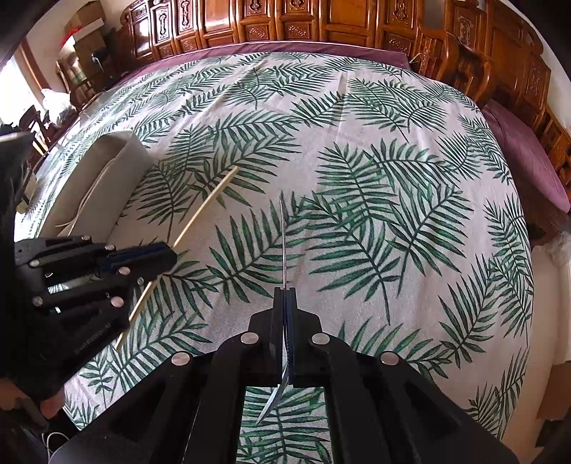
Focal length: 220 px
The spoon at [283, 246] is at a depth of 17.4 cm.
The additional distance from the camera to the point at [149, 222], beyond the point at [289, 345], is 12.4 cm.
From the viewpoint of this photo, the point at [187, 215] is 19.9 cm away.
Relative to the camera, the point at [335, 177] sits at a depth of 20.2 cm.
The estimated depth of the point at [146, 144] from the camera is 26.4 cm.
